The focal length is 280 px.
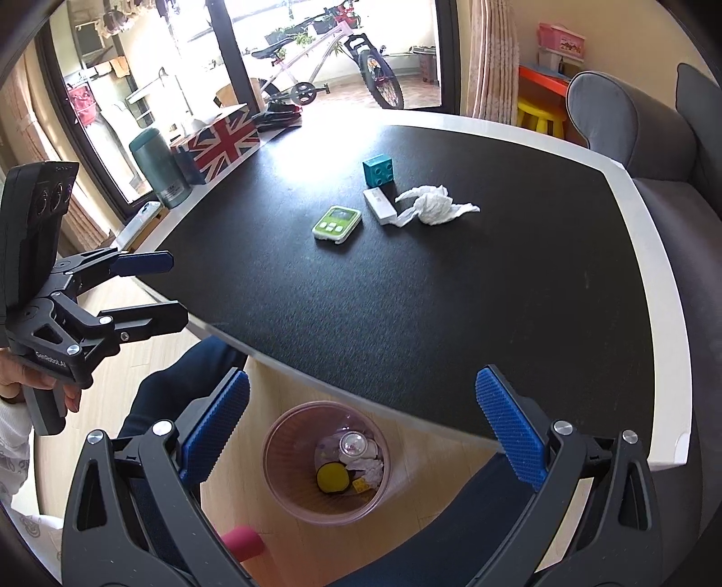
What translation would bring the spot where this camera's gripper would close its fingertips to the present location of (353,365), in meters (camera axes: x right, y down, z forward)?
(-0.007, 0.017, 0.072)

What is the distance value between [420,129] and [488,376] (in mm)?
457

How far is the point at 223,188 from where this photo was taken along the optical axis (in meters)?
0.41

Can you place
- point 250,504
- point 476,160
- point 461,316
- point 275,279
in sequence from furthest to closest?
point 250,504, point 476,160, point 275,279, point 461,316

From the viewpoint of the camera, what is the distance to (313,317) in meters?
0.23

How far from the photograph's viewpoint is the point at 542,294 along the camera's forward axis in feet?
0.68

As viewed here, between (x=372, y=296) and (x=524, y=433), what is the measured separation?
17.5 cm

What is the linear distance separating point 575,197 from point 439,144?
221 millimetres

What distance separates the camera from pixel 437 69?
68.30 inches

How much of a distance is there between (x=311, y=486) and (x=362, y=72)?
6.019 ft

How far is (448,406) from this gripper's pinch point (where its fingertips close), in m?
0.08

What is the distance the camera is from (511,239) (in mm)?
247

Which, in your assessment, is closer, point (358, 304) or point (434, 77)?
point (358, 304)

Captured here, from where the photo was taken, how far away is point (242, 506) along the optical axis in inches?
18.97

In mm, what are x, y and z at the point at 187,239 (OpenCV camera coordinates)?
(-249, -77, 338)

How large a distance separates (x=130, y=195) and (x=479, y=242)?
2165 mm

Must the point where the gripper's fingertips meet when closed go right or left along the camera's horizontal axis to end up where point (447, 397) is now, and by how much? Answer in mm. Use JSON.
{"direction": "right", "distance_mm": 59}

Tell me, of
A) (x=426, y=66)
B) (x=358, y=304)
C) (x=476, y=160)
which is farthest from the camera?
(x=426, y=66)

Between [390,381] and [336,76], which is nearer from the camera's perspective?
[390,381]

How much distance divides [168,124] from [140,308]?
3.21 metres

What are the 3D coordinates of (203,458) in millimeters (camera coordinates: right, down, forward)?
(-49, 52, 65)

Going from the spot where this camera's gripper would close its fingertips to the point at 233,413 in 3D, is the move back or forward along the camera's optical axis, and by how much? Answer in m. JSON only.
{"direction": "back", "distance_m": 0.038}

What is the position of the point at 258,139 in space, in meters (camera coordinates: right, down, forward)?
(-0.218, -0.326, 0.500)

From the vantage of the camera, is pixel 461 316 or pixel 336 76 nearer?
pixel 461 316

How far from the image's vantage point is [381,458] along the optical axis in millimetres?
517

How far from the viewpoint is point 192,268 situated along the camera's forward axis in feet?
0.97

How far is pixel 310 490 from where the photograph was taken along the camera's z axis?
0.45 meters
